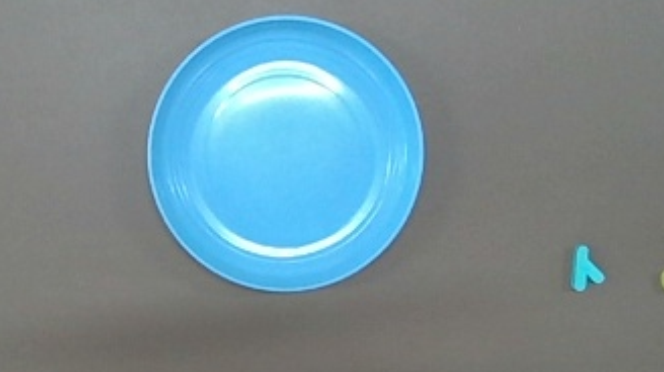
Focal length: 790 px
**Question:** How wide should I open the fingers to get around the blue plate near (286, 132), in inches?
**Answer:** 7.7 inches.

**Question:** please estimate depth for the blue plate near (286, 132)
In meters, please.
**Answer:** 0.577 meters.

